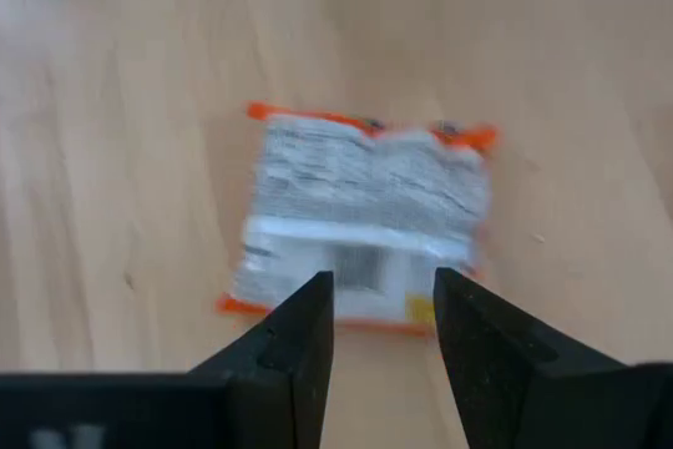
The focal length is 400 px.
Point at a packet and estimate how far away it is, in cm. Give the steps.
Pixel: (370, 212)
Opposite edges: (252, 204), (474, 239)
Apparent size = √((474 - 252)² + (239 - 204)²) = 225 px
True size ≈ 11.2 cm
Distance from the camera = focal length × true size / apparent size = 400 × 11.2 / 225 = 19.9 cm
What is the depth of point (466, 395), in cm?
8.5
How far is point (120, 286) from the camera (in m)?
0.25
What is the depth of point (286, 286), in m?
0.19
